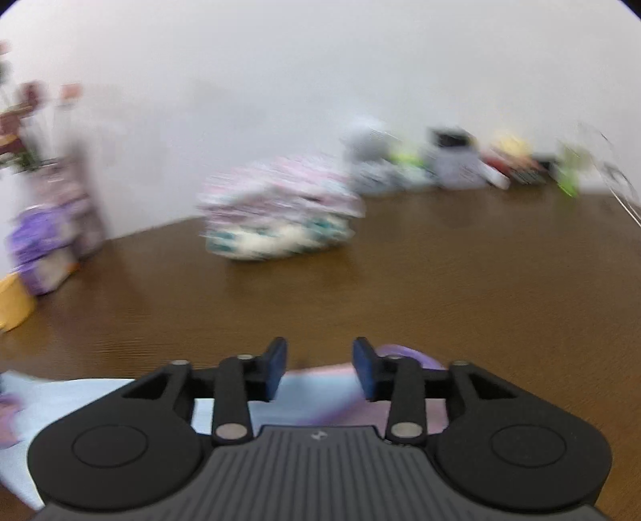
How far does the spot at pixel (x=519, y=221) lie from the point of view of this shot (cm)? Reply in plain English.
The range from the camera to the spot at pixel (x=519, y=221) is 29.9 centimetres.

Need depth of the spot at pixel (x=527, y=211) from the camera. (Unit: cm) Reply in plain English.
Seen from the camera, the spot at pixel (x=527, y=211) lies at a depth of 32.3 centimetres.

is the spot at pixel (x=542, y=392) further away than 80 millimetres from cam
Yes

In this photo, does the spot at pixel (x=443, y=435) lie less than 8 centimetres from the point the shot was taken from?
Yes

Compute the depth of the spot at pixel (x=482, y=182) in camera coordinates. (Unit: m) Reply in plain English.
The estimated depth of the spot at pixel (x=482, y=182) from the camera is 0.395 metres.

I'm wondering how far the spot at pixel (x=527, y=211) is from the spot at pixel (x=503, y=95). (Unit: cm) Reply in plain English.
The real-world distance between the spot at pixel (x=503, y=95) and the spot at pixel (x=527, y=211) is approximately 31.4 centimetres.

